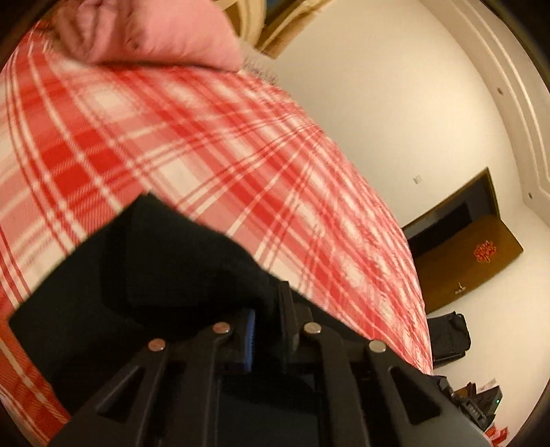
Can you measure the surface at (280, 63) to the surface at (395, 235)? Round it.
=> About 60 inches.
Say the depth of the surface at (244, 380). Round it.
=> Depth: 5 inches.
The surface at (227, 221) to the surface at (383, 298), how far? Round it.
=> It comes to 17 inches.
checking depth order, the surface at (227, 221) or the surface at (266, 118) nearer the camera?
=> The nearer one is the surface at (227, 221).
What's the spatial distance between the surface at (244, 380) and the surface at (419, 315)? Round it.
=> It's about 36 inches.
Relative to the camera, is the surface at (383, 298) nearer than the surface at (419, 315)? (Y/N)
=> Y
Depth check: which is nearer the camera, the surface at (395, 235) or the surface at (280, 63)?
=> Going with the surface at (395, 235).
